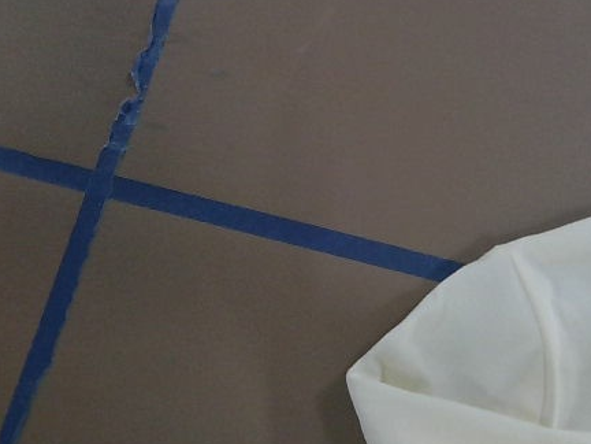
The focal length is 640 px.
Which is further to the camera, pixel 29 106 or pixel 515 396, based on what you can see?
pixel 29 106

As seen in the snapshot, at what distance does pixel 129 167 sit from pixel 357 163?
0.318 feet

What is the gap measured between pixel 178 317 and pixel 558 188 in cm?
16.8

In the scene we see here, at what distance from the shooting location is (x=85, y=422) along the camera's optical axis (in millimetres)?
255

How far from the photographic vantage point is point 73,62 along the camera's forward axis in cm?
28.6

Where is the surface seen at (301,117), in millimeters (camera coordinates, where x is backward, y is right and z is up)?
(-276, 3, 46)

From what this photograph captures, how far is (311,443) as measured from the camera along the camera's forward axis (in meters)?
0.250

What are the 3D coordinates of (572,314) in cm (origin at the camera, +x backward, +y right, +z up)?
(-24.9, 11.1, -3.7)

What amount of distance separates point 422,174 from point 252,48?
3.71 inches

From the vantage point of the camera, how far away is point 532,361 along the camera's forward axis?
0.245 metres

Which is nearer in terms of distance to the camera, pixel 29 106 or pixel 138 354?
pixel 138 354

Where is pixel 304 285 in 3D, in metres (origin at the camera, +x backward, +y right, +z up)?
(-0.262, 0.004, -0.026)

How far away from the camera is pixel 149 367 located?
258 millimetres

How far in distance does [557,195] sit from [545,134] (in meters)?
0.027

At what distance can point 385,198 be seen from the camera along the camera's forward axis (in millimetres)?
268

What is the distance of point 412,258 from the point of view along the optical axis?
0.263 m

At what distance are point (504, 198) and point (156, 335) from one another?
6.07 inches

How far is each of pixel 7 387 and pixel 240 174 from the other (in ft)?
0.400

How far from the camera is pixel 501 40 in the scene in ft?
0.919

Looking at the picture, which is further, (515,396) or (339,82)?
(339,82)

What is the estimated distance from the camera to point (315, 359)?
25.6 centimetres
